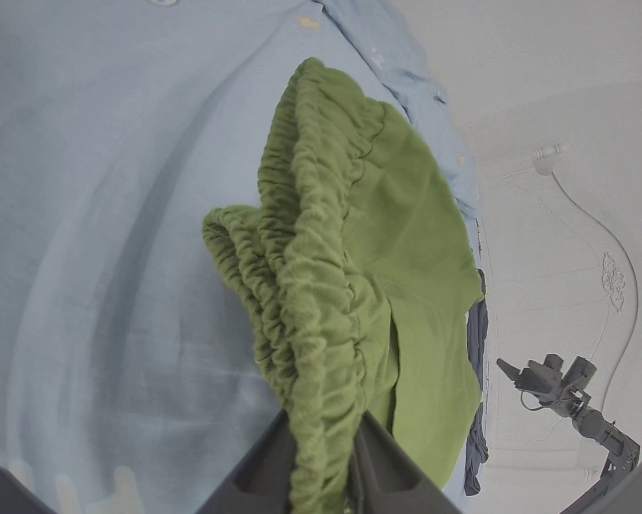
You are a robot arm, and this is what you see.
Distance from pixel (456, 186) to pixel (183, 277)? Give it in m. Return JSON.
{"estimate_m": 0.700}

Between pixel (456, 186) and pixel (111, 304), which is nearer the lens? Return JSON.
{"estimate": "pixel (111, 304)"}

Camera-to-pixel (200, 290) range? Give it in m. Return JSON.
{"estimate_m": 0.086}

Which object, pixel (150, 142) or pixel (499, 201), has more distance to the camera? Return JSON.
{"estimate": "pixel (499, 201)"}

